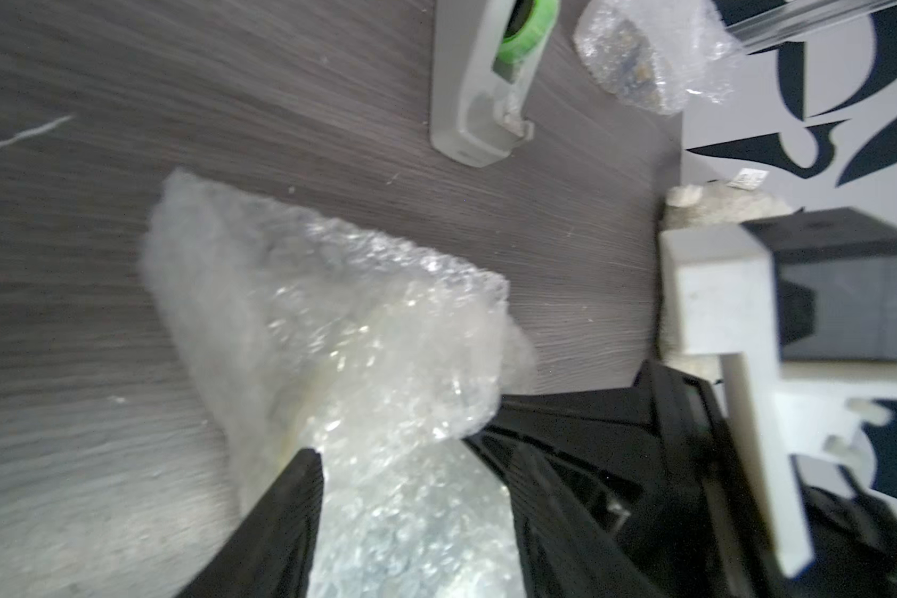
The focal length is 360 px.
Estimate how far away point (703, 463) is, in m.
0.121
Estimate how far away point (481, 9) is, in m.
0.188
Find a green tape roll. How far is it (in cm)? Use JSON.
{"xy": [537, 6], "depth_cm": 19.1}
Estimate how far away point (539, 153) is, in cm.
29.6
